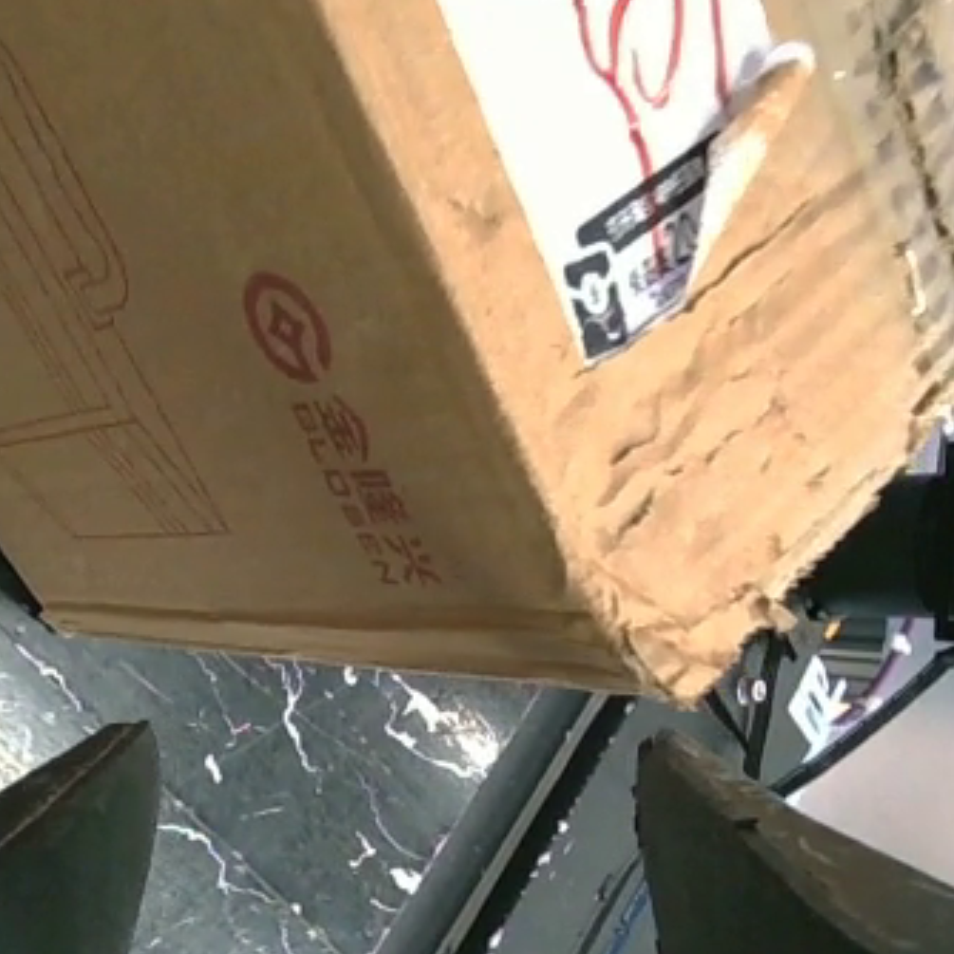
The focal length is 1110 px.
Is the gap between the fingertips and the box at pixel <411, 291> smaller than 0.1 m? Write 1 for yes and 0 for no.
Answer: 1
Is the gap between the fingertips and the white label at pixel <607, 29> smaller than 0.2 m? Write 1 for yes and 0 for no.
Answer: 1
